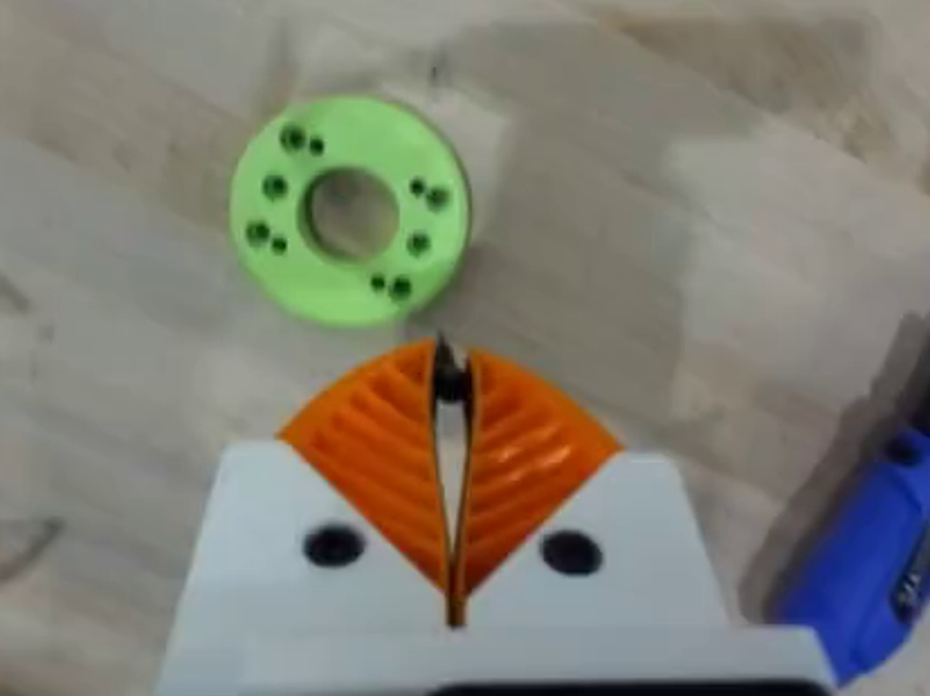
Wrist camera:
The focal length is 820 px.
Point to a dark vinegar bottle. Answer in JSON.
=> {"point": null}
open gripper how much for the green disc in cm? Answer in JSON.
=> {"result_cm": 8.9}
